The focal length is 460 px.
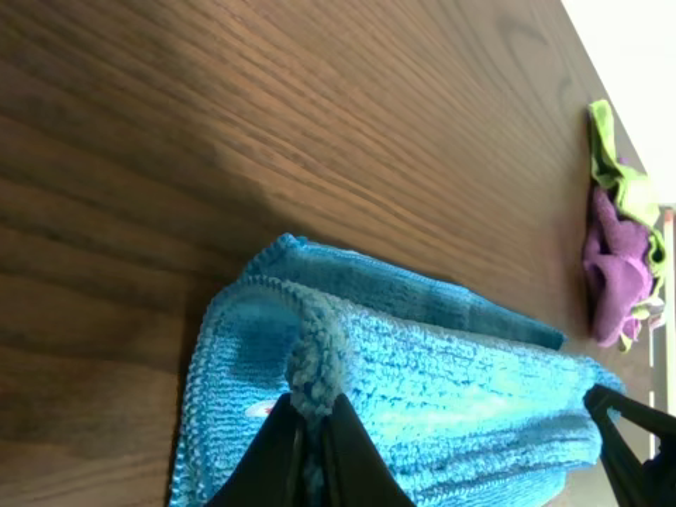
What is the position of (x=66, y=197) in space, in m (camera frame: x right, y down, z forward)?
(-0.062, -0.013, 0.100)

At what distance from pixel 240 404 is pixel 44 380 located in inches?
2.00

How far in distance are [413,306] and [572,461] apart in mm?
154

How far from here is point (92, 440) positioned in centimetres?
10.3

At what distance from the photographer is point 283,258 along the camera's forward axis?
0.471 feet

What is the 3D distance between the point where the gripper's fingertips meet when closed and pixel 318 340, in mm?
16

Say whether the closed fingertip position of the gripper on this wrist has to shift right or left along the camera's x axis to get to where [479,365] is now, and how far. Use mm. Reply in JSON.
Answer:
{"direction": "right", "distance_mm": 65}

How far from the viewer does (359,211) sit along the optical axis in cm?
18.6

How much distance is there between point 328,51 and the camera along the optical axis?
0.17 m

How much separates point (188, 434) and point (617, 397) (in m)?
0.27

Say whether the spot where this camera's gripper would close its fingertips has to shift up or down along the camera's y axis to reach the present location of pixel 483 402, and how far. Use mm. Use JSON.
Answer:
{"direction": "down", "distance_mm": 30}

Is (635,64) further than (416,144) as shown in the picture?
Yes

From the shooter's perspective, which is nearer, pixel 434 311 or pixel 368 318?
pixel 368 318

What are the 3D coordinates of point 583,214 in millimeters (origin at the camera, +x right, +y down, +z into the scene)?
(250, -40, 482)

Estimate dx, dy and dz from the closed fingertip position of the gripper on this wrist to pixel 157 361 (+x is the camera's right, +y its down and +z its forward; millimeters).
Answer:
(-40, -6, 22)

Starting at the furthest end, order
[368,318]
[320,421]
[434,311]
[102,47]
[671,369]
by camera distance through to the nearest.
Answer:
[671,369], [434,311], [368,318], [102,47], [320,421]

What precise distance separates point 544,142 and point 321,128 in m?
0.28

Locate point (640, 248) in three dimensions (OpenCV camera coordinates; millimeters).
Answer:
(287, -5, 453)

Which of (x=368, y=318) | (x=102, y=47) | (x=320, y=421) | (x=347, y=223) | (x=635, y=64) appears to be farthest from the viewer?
(x=635, y=64)

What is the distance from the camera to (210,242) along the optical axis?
0.13m

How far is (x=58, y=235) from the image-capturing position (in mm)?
98

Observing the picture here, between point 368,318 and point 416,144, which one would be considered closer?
point 368,318

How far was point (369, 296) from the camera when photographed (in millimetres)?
176

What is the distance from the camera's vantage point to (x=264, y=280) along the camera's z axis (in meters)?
0.12

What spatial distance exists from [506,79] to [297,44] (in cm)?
21.0

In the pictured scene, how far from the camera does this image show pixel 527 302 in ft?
1.12

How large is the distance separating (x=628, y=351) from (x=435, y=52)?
607 mm
